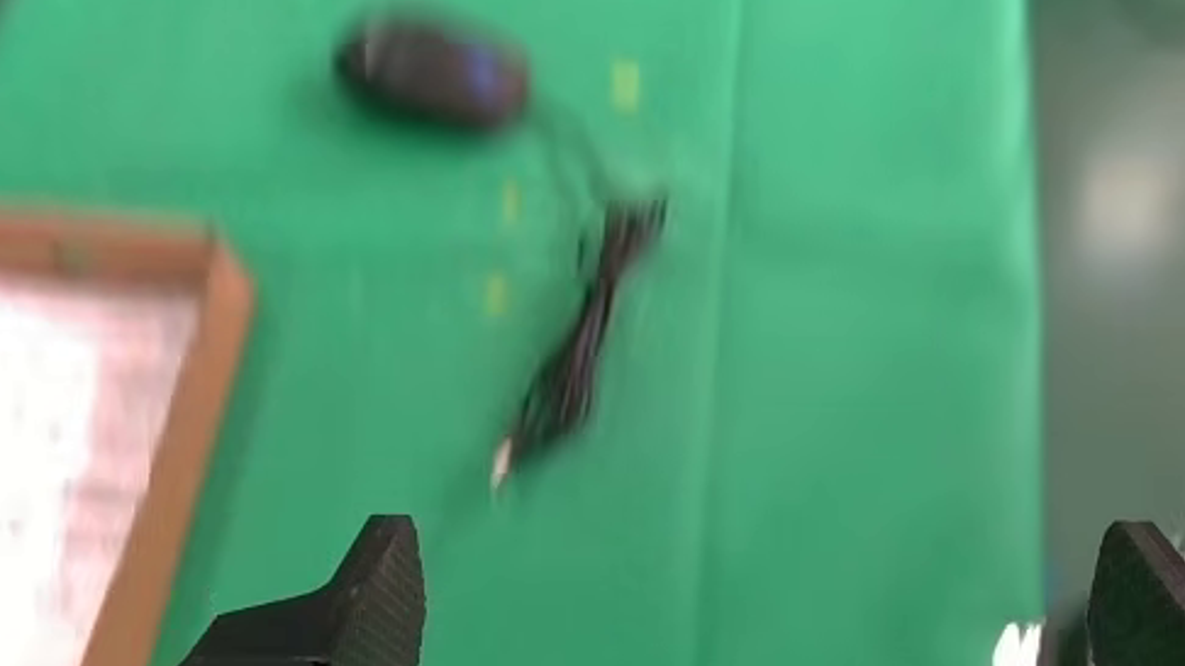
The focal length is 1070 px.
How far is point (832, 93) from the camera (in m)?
0.56
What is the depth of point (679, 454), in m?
0.48
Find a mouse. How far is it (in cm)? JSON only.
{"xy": [435, 71], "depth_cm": 53.6}
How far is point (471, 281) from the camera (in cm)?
51.6
